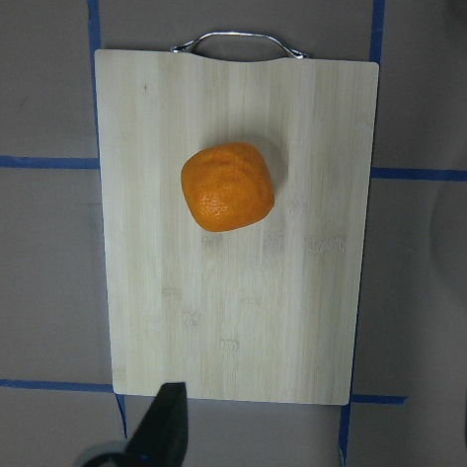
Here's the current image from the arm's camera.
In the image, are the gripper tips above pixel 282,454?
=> Yes.
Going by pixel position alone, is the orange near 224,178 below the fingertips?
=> No.
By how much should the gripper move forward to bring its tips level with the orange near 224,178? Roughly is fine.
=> 0.20 metres.
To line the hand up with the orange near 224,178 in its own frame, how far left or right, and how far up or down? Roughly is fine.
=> Left 0.06 metres and up 0.08 metres.
